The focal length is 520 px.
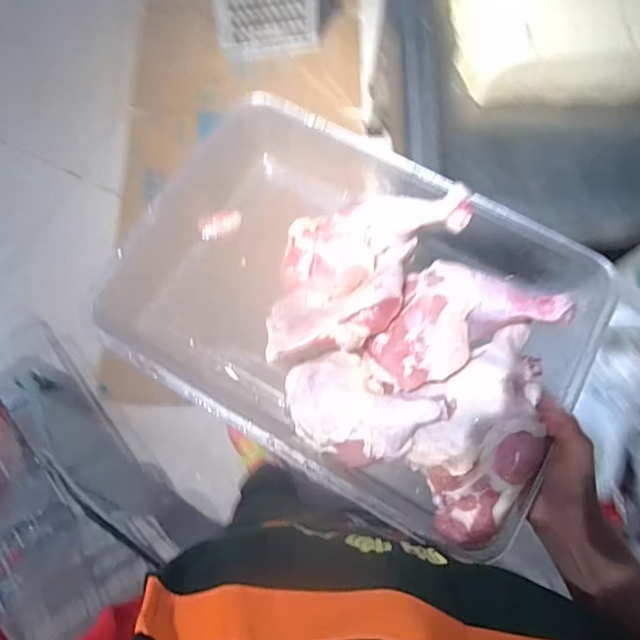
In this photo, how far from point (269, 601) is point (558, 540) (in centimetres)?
26.7

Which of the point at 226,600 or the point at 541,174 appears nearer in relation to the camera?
the point at 226,600

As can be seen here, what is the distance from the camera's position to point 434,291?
0.486 meters

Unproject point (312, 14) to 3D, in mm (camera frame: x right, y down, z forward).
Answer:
(-23, -991, 1696)

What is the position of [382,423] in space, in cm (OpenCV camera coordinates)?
(5.3, 8.8, 44.5)

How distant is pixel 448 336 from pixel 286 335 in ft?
0.467

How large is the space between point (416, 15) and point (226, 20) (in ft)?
3.413

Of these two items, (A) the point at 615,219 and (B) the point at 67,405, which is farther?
(B) the point at 67,405

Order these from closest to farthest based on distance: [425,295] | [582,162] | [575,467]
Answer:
[575,467] < [425,295] < [582,162]

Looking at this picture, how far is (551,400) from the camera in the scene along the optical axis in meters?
0.451

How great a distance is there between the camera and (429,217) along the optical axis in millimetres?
494

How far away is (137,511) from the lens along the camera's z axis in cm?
142.2

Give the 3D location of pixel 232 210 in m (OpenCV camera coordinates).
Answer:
(-0.094, -0.118, 0.564)

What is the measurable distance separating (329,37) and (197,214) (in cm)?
153.4

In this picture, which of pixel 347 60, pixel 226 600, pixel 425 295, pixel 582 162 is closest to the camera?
pixel 226 600

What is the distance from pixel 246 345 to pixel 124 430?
43.32 inches

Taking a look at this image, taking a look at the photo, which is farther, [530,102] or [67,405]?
[67,405]

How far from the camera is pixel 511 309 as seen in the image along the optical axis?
464 millimetres

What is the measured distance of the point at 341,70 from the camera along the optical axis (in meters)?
1.845

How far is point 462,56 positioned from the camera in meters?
0.981

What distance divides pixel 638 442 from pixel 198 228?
1.973 ft

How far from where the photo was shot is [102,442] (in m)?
1.490

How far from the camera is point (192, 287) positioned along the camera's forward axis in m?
0.534
